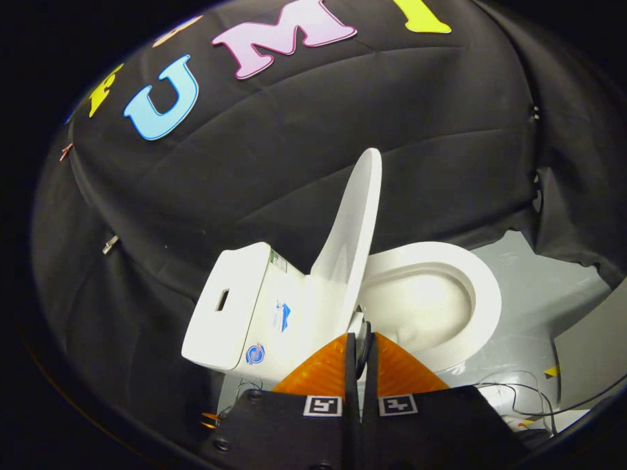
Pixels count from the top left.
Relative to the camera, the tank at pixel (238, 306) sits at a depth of 444 mm.
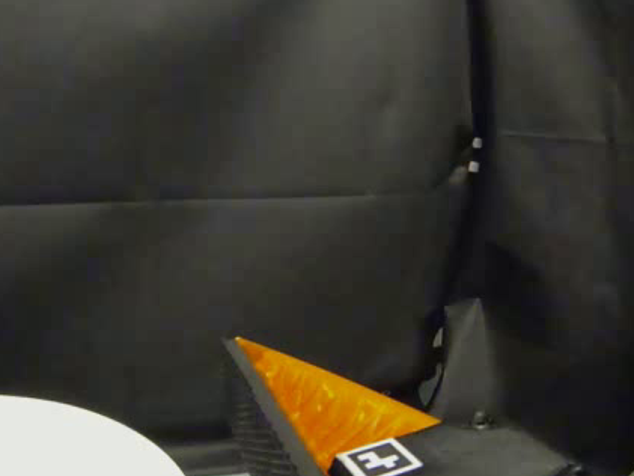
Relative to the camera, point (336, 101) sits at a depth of 710 mm.
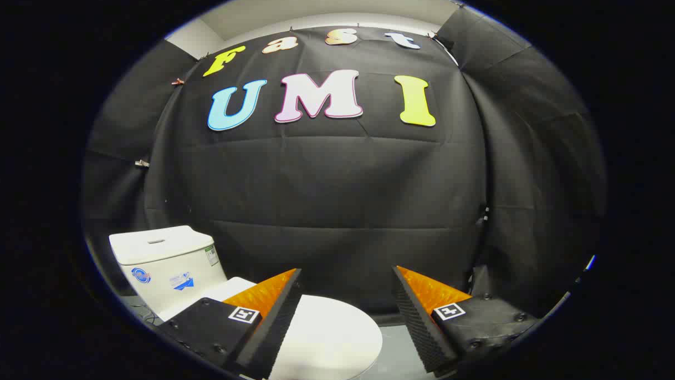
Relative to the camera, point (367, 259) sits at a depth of 658 mm.
